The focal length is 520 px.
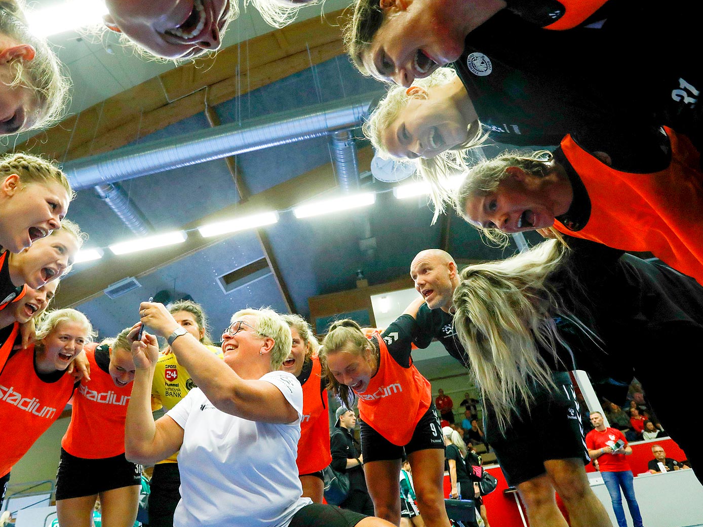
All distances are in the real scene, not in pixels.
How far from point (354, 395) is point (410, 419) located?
565 mm

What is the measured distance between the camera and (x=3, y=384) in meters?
2.70

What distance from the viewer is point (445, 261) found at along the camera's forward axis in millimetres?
3276

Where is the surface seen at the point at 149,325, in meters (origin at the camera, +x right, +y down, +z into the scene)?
(-0.73, 0.22, 1.83)

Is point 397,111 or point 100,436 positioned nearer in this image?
point 397,111

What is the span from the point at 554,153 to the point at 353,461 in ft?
15.8

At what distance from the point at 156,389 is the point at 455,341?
190cm

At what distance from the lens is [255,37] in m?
7.34

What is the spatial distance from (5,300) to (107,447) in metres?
1.16

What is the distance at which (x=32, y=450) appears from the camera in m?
12.9

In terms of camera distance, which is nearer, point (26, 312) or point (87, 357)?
point (26, 312)

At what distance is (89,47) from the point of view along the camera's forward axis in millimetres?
6146

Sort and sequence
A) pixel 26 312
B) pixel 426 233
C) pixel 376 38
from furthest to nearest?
pixel 426 233
pixel 26 312
pixel 376 38

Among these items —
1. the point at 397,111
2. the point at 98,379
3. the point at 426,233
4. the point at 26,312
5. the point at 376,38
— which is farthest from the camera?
the point at 426,233

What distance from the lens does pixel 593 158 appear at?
1.58 meters

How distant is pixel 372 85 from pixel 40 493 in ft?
35.1

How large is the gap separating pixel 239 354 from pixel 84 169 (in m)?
5.98

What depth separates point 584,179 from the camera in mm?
1681

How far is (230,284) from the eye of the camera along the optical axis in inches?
421

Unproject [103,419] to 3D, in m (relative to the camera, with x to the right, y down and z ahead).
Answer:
(-1.49, 0.94, 3.01)

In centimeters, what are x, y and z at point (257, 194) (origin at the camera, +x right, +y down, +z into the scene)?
(-168, -122, 905)

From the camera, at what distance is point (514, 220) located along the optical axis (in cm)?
190

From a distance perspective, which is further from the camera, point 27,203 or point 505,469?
point 505,469
